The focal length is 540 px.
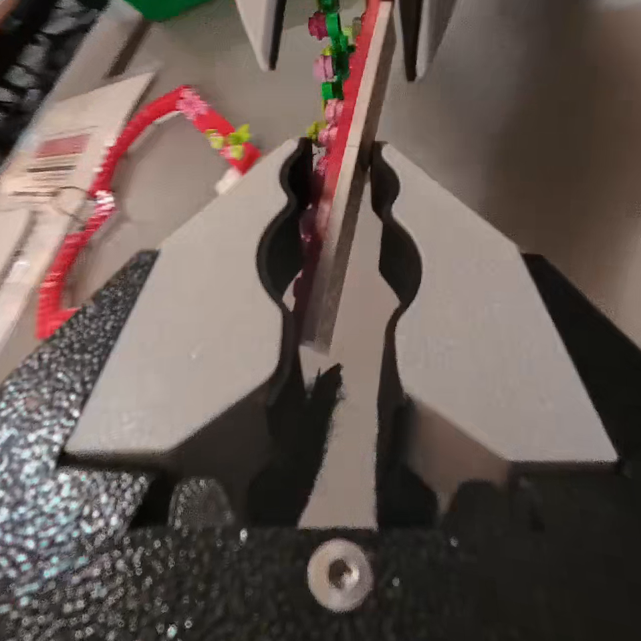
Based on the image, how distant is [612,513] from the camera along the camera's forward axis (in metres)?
0.064

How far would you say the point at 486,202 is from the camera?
7.51 inches

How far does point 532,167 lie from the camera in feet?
0.601

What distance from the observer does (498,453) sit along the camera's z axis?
68 millimetres

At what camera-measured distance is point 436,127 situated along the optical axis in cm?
21.8

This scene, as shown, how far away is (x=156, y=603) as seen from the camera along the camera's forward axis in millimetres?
55

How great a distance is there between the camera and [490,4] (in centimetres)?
22.2

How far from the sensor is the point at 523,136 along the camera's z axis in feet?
0.622
